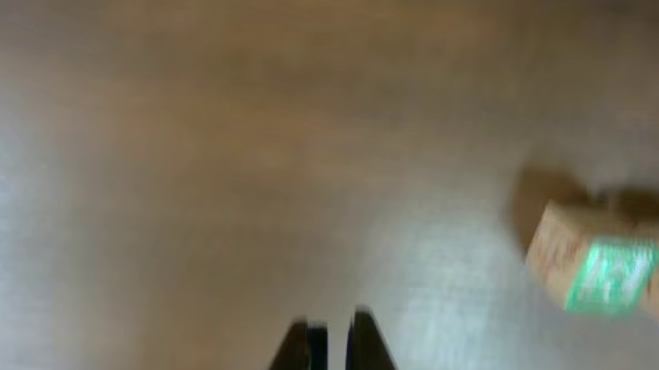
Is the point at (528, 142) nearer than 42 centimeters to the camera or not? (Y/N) Y
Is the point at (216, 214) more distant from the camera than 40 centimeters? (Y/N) N
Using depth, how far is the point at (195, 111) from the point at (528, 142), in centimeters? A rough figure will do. Approximately 13 centimeters
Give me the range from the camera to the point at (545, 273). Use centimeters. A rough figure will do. Approximately 19 centimeters
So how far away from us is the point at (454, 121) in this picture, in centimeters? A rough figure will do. Approximately 17 centimeters
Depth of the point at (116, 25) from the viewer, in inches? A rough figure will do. Approximately 6 inches
